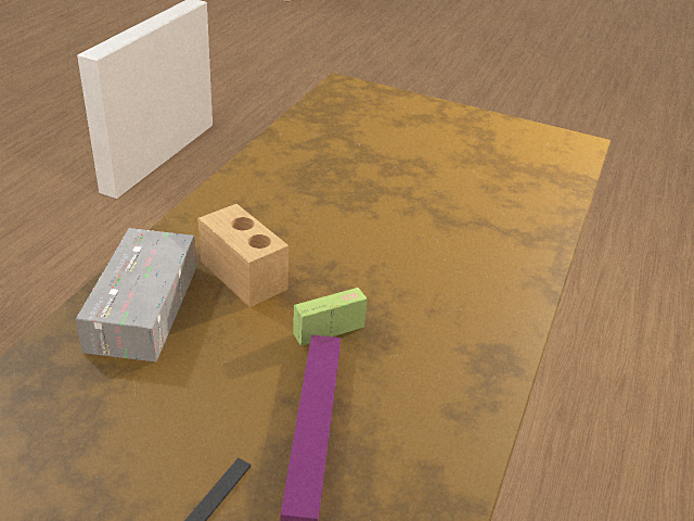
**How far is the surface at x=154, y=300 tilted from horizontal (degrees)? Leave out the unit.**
0

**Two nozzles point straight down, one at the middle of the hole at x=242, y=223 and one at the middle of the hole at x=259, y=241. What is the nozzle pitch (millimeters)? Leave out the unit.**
41

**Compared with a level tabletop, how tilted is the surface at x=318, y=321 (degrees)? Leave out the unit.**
90

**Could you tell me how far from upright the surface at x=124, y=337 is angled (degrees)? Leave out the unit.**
0

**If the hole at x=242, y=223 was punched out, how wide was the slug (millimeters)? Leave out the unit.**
28

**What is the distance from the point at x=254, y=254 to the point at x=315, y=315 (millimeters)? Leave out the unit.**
106

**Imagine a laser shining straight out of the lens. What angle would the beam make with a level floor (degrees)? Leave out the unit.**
37

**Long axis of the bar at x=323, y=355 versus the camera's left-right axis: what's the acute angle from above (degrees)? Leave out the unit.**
85

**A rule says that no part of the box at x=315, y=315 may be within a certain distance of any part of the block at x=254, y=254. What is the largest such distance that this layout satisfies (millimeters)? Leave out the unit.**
68

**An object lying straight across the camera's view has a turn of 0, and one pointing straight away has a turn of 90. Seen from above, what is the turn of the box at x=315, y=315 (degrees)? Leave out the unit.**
27

